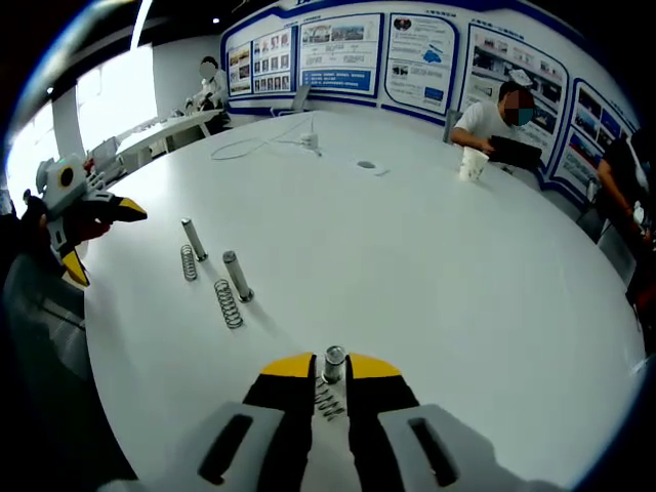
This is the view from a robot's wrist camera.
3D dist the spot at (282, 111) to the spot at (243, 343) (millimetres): 3052
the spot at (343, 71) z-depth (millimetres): 1778
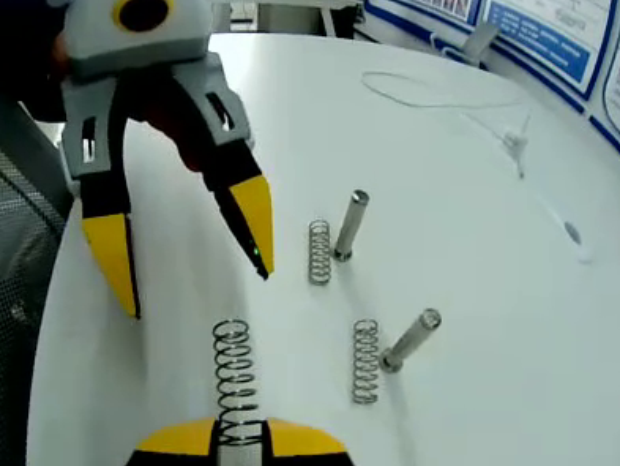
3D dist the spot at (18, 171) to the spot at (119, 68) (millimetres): 179
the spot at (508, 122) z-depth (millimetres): 591
